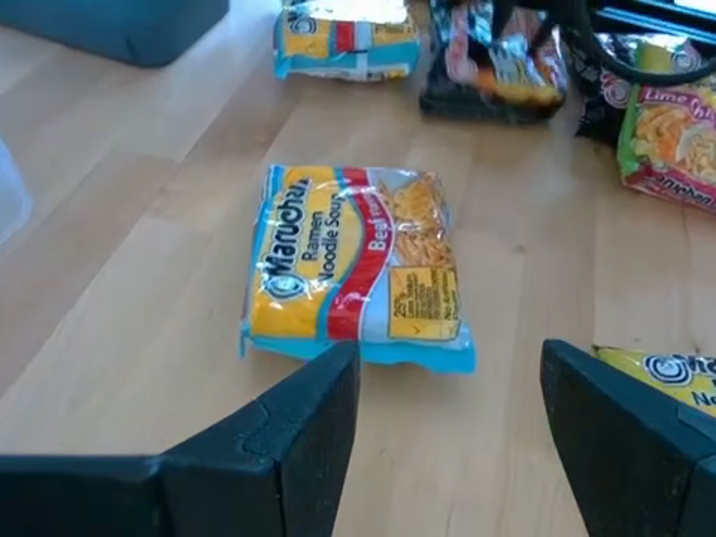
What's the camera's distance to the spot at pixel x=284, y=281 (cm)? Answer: 24.6
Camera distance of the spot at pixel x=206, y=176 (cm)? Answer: 33.3
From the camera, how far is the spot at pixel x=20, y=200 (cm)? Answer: 29.9
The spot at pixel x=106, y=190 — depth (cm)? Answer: 32.1
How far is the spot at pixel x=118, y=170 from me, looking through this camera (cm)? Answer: 33.1
